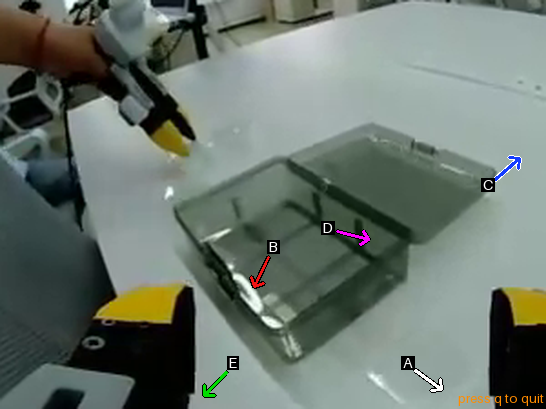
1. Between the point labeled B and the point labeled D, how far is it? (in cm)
9.7
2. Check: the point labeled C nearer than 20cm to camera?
No
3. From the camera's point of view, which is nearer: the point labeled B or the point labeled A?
point labeled A
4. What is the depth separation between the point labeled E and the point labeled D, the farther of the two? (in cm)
6.5
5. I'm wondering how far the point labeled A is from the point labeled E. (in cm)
14.5
